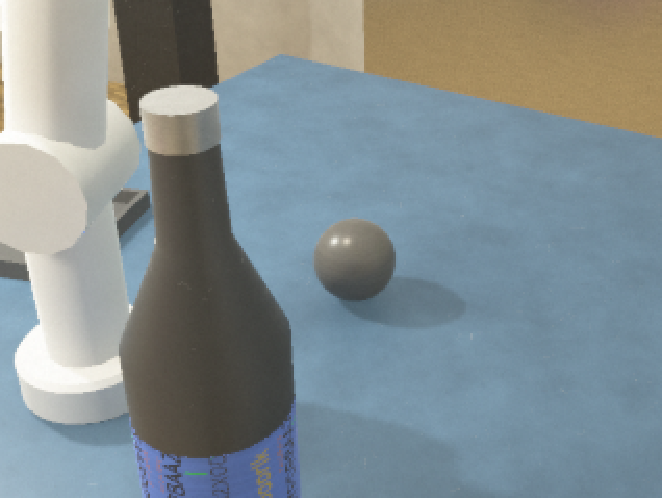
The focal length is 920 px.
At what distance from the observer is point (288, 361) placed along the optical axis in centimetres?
42.0

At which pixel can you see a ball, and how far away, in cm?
(354, 259), 72.4 cm

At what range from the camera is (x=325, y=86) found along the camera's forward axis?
3.847ft

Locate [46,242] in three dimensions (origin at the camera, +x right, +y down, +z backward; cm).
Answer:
(-17.4, -0.5, -58.4)

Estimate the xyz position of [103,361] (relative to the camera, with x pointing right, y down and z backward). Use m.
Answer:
(-0.155, 0.076, -0.654)

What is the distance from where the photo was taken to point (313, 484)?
0.60m

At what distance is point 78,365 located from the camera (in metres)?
0.65

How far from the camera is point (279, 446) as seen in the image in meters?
0.43

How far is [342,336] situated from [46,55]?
0.32 meters

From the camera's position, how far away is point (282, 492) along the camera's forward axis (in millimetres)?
444

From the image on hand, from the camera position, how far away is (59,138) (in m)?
0.56

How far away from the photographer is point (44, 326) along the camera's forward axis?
25.35 inches

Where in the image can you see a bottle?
[213,411]

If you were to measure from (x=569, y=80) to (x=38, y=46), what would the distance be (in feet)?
3.64
